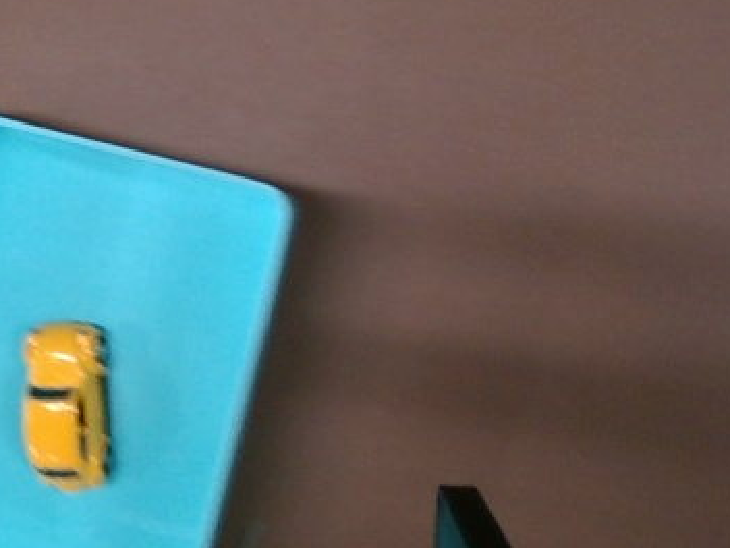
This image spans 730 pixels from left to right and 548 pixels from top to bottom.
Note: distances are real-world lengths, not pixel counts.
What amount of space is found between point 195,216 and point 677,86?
278mm

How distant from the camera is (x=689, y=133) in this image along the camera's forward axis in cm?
45.7

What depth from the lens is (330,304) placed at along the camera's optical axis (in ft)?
1.571

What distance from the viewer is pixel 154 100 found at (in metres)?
0.467

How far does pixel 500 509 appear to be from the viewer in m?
0.490

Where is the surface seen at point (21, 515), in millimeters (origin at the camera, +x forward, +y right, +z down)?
(506, -223, 158)

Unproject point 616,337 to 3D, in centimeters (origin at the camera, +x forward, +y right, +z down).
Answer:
(47.4, 13.8, 3.4)

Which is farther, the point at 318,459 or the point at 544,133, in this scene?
the point at 318,459

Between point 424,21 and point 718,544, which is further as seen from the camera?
point 718,544

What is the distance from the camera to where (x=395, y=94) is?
461 mm

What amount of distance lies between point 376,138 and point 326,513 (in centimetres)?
22.7

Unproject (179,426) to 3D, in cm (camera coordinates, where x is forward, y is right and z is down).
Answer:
(49.3, -11.5, 9.4)

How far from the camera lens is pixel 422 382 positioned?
48.2 cm

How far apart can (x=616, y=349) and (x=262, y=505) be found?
0.227 metres

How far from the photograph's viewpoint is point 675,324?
47.1 centimetres

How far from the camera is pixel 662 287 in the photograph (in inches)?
18.45

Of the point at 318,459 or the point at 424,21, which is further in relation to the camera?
the point at 318,459

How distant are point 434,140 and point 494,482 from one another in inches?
7.92

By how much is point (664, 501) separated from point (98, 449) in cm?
32.9

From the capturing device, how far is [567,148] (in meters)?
0.461

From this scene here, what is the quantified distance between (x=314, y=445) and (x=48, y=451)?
159mm
